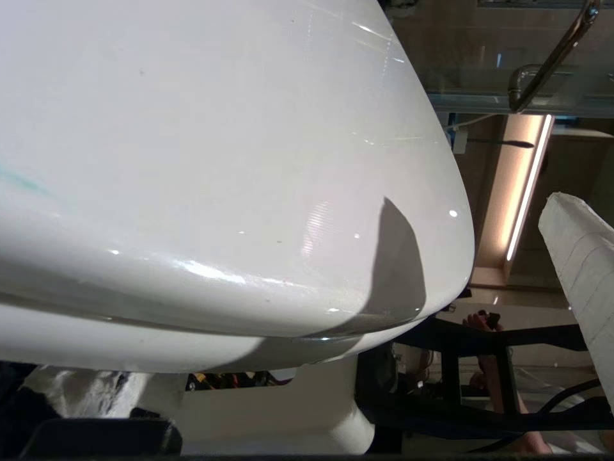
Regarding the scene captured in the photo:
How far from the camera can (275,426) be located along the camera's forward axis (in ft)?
1.16

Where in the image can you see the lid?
(190, 161)

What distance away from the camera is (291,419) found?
0.35 metres

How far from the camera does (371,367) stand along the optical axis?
350 millimetres

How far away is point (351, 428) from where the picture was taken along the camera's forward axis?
330 mm

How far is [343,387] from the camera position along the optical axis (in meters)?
0.35

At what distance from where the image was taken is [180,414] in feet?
1.29

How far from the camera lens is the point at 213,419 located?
37.6cm

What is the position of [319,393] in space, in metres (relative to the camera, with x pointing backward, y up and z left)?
(-0.358, -0.140, -0.011)

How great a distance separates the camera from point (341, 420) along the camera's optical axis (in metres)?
0.33
